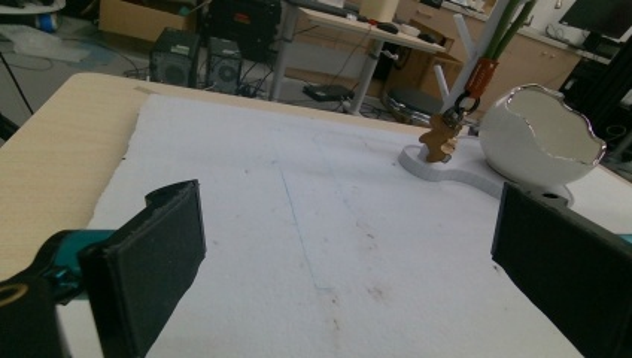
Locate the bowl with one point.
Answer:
[538,137]

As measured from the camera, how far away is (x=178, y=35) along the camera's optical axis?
60.60 inches

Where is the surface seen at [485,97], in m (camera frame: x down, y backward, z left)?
(-0.733, -2.954, -1.564)

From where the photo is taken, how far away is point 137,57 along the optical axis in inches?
83.96

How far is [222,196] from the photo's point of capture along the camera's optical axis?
25.0 cm

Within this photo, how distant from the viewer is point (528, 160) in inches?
14.38

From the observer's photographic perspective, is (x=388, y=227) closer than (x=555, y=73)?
Yes

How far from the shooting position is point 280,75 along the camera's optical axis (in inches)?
69.45

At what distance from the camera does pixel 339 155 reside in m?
0.358

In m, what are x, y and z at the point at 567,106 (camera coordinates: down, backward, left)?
(-0.092, -0.416, -0.328)

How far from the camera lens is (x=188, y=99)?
0.369 meters

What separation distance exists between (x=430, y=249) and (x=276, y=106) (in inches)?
11.65

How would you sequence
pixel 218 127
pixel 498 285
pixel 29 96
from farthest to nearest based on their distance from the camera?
pixel 29 96 → pixel 218 127 → pixel 498 285

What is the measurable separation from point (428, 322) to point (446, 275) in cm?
5.3

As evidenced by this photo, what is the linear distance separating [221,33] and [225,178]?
2.514 meters

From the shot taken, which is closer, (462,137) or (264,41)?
(462,137)

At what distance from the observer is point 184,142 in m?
0.295

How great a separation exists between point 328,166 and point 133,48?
8.090 ft
